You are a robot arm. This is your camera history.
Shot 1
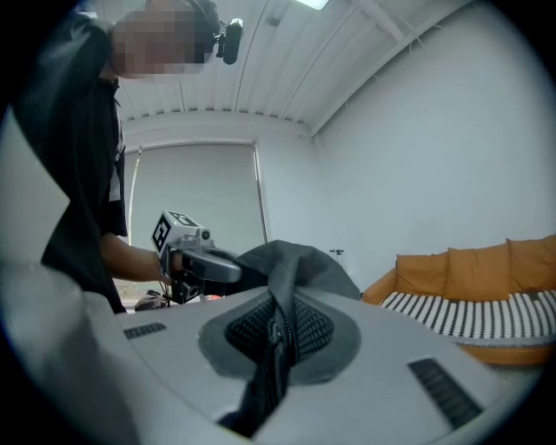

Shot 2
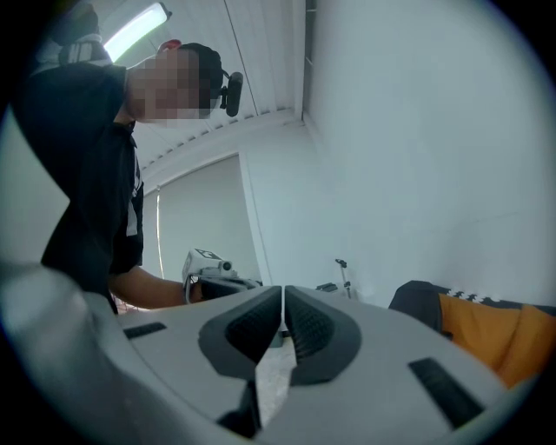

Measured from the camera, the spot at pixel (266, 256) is 1.34 m away.
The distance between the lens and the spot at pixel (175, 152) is 1.63 m.
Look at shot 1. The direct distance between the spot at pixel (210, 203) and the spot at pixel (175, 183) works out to 0.53 m.
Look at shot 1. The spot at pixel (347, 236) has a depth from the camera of 1.69 m.
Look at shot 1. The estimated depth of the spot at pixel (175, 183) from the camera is 1.33 m.
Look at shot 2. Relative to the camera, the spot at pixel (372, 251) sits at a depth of 0.91 m.
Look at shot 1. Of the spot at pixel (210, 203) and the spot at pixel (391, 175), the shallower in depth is the spot at pixel (391, 175).
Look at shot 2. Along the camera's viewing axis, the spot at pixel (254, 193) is 1.48 m out.
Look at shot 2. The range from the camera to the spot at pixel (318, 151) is 1.47 m.
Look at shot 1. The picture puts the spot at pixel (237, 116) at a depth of 1.50 m.
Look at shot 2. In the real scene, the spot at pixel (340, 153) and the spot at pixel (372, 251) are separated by 0.91 m, point to point.
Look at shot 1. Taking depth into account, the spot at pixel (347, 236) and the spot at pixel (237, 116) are 2.26 m apart.
